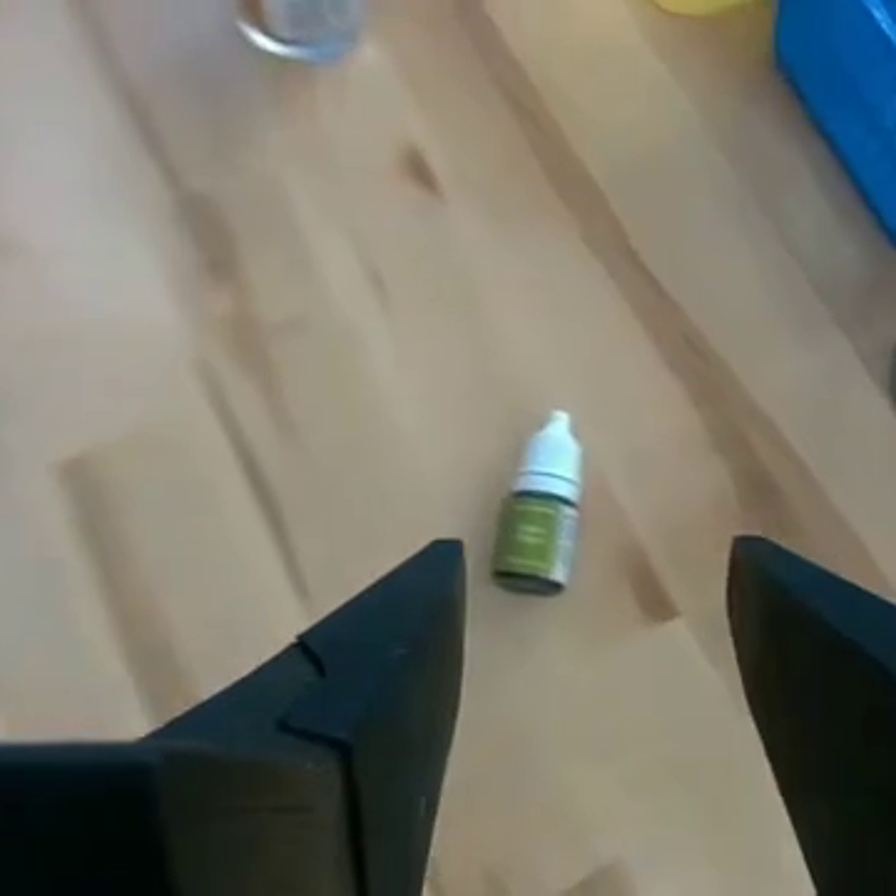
[request] Which horizontal side of the robot's hand does the small green vial occupy in the photo?
[reply] Left.
[request] Is the white cap at <551, 469> farther than 6 in from the gripper's fingertips by straight-line distance?
[reply] No.
